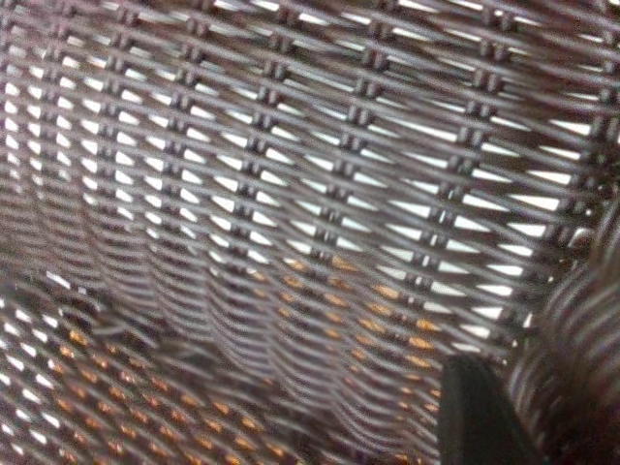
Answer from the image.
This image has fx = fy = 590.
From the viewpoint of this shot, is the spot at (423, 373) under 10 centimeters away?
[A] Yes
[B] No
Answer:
[B] No
